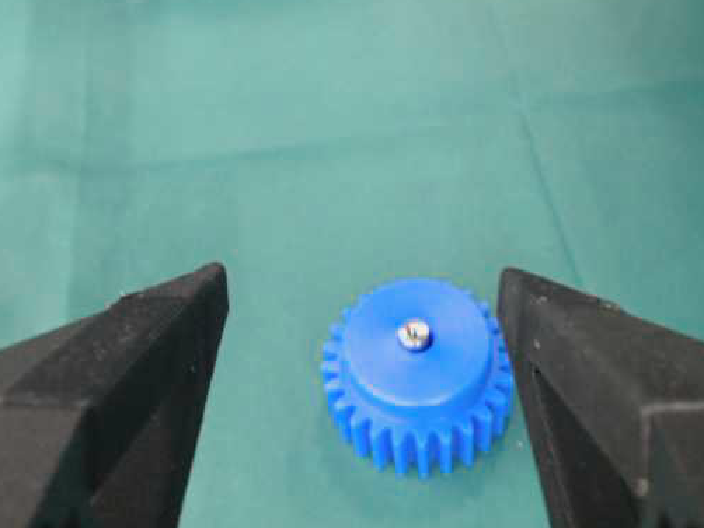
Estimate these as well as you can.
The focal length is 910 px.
Check which of the surface at (498,349) and the surface at (417,79) is farther from the camera. Tell me briefly.
It would be the surface at (417,79).
Who is nearer to the camera, the surface at (285,458) or the surface at (678,364)? Tell me briefly.
The surface at (678,364), I think.
What is the depth value of the surface at (557,500)? No need to be exact. Tell me briefly.
13 cm, roughly.
Could you estimate how far the surface at (212,458) is from the camera? No need to be exact. Tell me briefly.
About 38 cm.
How far does the surface at (417,79) sit from the surface at (557,500)? No need to be exact. Tell me briefly.
Close to 40 cm.
